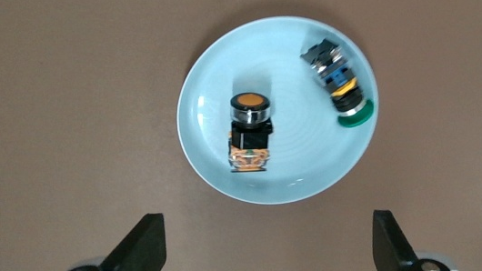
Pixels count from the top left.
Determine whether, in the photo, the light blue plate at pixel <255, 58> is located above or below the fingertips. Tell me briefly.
The light blue plate at pixel <255, 58> appears above the fingertips in the photo.
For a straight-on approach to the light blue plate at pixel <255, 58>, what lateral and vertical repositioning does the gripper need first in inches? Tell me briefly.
You'd go 0.9 in left and 2.9 in up.
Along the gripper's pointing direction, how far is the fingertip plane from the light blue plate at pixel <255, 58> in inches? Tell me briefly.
The light blue plate at pixel <255, 58>: 6.2 in.
